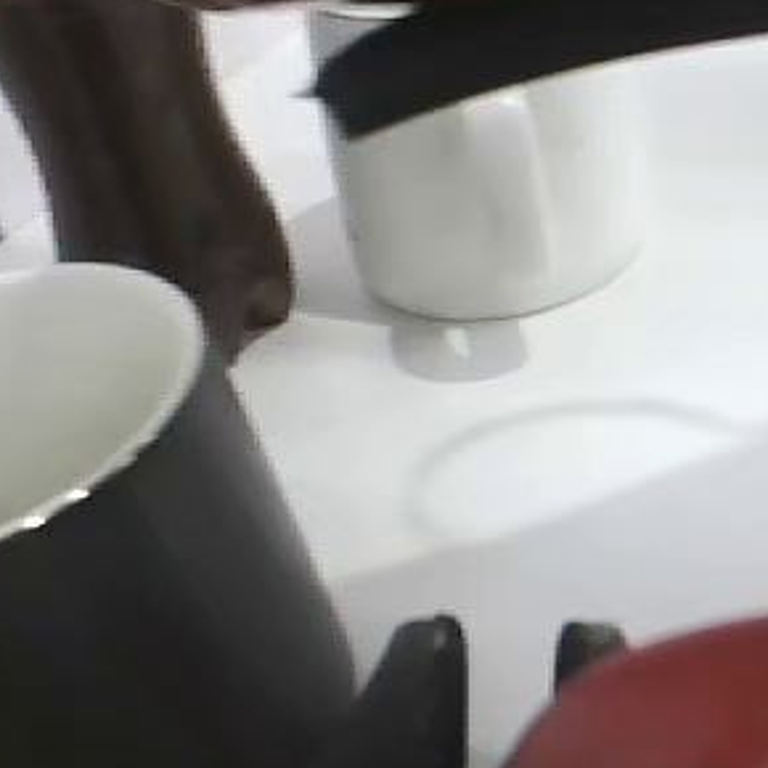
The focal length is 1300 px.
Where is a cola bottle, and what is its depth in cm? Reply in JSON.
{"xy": [107, 64], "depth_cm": 31.3}
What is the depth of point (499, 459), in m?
0.302
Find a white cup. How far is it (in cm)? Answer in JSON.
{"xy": [480, 173], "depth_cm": 31.7}
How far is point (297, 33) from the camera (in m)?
0.572
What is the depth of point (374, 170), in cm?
33.8
